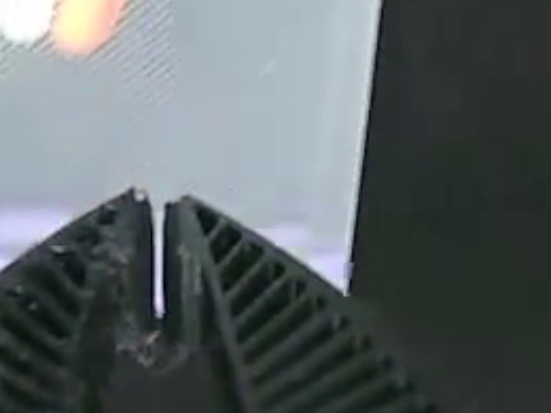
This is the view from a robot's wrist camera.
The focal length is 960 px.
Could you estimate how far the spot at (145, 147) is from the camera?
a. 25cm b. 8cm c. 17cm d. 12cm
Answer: a
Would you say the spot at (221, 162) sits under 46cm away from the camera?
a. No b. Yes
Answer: b
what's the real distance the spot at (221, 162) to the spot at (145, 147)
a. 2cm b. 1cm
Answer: a
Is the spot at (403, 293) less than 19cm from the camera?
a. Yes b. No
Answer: b
